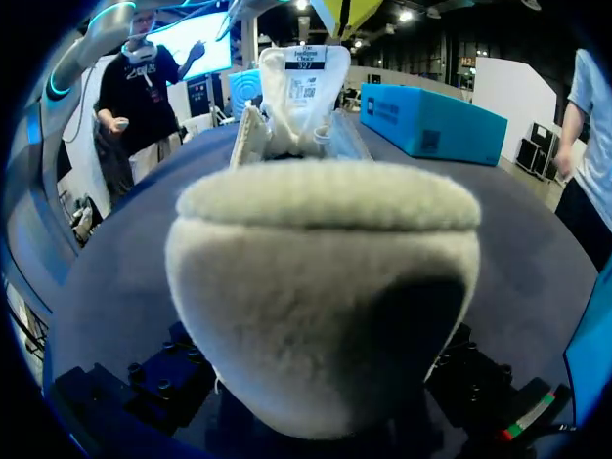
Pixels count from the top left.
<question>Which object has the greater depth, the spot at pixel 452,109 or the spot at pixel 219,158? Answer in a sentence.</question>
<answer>My answer is the spot at pixel 219,158.</answer>
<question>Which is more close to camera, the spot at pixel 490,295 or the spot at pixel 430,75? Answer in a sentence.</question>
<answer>The spot at pixel 490,295 is closer.</answer>
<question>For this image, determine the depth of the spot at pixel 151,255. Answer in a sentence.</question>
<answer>Its depth is about 184 mm.</answer>
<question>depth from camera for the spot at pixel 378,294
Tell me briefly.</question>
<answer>Close to 35 mm.</answer>
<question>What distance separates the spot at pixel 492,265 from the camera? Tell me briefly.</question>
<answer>About 139 mm from the camera.</answer>
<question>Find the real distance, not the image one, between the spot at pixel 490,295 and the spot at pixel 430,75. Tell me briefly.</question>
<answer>About 7341 mm.</answer>
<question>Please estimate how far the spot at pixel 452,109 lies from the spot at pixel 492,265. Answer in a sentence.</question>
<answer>It's about 318 mm.</answer>
